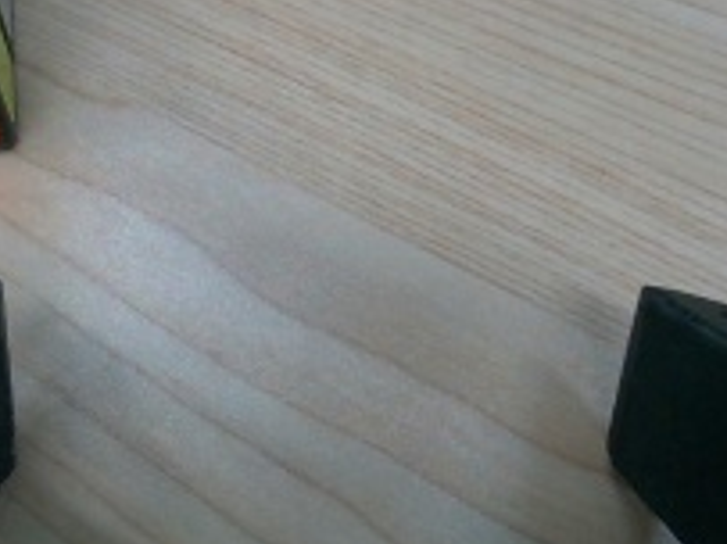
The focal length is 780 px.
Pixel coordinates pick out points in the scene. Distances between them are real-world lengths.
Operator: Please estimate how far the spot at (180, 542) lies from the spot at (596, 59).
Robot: Approximately 10.5 centimeters
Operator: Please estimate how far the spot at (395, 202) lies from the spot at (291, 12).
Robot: Approximately 4.3 centimeters
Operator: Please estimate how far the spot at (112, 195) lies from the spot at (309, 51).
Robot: Approximately 4.3 centimeters
